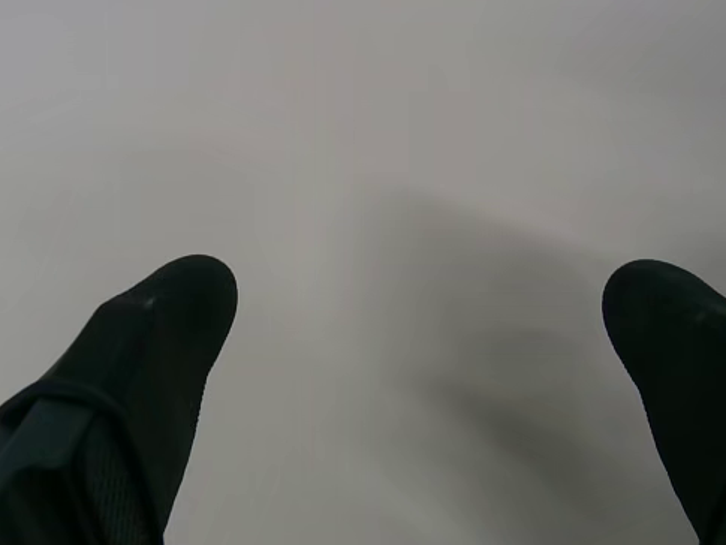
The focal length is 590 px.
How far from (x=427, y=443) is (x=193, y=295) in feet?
0.177

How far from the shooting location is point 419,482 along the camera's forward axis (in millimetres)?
111

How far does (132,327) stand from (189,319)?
13 millimetres

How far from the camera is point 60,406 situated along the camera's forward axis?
0.062m

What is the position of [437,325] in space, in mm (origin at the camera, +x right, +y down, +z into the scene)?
(16, 12, 129)

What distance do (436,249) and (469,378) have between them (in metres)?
0.035

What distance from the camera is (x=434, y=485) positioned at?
0.110 m

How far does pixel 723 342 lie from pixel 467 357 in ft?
0.187

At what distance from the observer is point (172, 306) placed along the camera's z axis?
3.11 inches

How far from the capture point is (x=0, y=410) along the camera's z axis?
0.207 feet

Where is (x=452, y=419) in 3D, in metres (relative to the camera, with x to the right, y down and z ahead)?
(0.018, 0.029, 0.115)

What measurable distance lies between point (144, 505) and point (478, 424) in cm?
6.6

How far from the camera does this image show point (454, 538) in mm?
101

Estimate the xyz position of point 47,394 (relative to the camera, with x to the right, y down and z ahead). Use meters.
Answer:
(-0.033, 0.013, 0.063)

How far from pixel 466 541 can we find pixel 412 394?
0.030m

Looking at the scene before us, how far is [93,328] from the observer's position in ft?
0.234

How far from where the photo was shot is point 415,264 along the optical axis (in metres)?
0.140

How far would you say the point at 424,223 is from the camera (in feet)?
0.479
